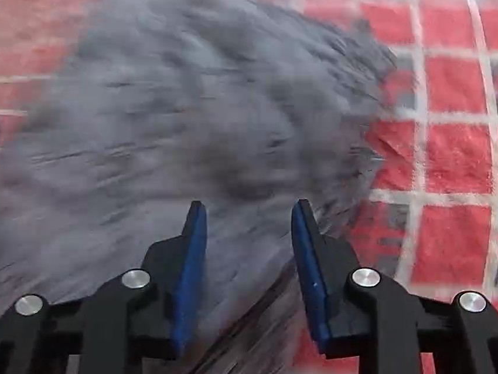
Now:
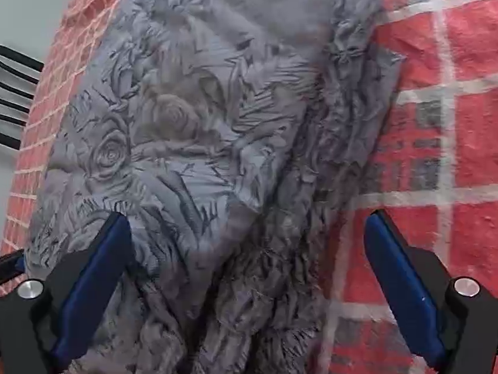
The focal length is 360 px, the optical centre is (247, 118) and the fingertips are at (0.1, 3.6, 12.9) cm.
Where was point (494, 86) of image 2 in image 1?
[457, 204]
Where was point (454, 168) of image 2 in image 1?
[411, 267]
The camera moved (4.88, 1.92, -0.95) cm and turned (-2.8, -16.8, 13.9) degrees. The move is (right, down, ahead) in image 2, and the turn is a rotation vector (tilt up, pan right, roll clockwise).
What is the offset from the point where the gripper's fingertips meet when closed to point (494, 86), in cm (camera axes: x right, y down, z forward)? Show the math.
In image 1: (457, 204)
Lens distortion: large, but it has little effect on this depth
Corrected for the turn = (457, 204) rotated by (2.8, 16.8, -13.9) degrees = (649, 125)
Shift in x = 649 - 494 = 155 px
Pixels from centre = 649 - 247 = 402 px
Depth = (focal length × move right - pixels from centre × move ahead) / shift = (360 × 4.88 - 402 × (-0.95)) / 155 = (1756.8 - (-381.9)) / 155 = 2138.7 / 155 = 13.8 cm
Right of the camera ≈ 11.4 cm
Down from the camera ≈ -1.5 cm
From the fingertips = (right, down, depth) - fingertips = (11.4, -1.5, 13.8) - (0.1, 3.6, 12.9) = (11.3, -5.1, 0.9) cm
Would the fingertips close on that exact spot? no
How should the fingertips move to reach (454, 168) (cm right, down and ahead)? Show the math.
In image 1: (411, 267)
Lens distortion: too large to triangulate
Estimated depth ≈ 13.5 cm
Right of the camera ≈ 8.8 cm
Down from the camera ≈ 2.1 cm
From the fingertips = (right, down, depth) - fingertips = (8.8, 2.1, 13.5) - (0.1, 3.6, 12.9) = (8.7, -1.5, 0.6) cm
Would the fingertips close on that exact spot? no
